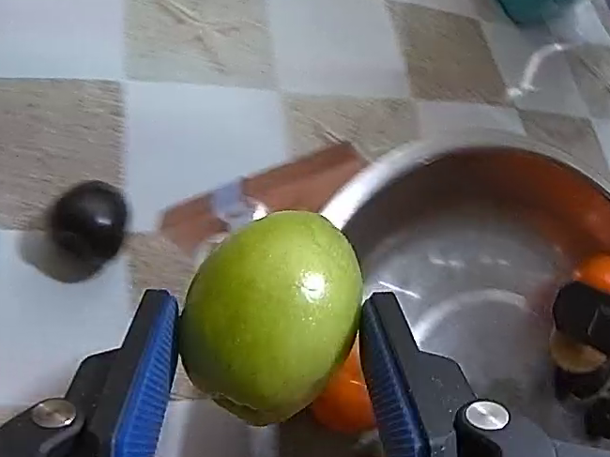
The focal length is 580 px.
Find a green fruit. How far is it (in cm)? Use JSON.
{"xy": [276, 298], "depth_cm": 11.1}
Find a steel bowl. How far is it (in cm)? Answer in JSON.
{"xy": [474, 231], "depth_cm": 24.6}
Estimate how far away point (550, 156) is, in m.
0.239
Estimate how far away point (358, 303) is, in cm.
12.3
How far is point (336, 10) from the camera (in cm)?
28.1
